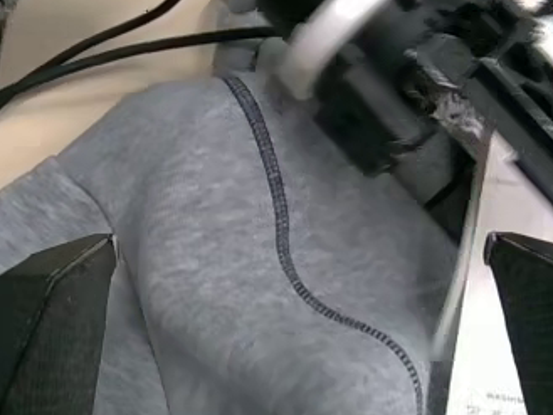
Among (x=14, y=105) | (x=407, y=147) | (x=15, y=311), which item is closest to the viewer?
(x=15, y=311)

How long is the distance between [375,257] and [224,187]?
0.056m

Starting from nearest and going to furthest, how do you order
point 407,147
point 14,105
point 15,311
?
point 15,311, point 407,147, point 14,105

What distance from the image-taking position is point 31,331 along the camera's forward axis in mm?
68

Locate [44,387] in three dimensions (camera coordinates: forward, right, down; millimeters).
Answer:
(70, -25, 19)

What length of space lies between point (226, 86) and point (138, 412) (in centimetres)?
11.1

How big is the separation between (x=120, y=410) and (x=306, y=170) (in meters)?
0.098

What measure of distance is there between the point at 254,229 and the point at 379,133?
0.177 feet

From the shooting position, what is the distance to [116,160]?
0.231m

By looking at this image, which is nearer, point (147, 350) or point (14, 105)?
point (147, 350)

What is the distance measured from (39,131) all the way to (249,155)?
0.117 meters

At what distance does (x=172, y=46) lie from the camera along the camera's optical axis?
309 millimetres

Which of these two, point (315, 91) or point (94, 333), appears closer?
point (94, 333)

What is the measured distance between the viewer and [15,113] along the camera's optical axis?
11.51 inches

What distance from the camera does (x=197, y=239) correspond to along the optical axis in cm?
20.4

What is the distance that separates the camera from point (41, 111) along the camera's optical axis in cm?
29.5

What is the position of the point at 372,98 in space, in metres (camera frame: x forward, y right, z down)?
(0.179, 0.025, -0.029)

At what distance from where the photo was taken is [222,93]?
226 mm

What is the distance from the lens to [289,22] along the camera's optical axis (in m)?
0.196

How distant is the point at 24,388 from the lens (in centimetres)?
6.4

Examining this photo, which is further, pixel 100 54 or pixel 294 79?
pixel 100 54

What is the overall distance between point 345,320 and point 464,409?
4.4cm

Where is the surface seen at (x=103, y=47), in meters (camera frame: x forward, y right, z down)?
(0.324, -0.085, -0.079)
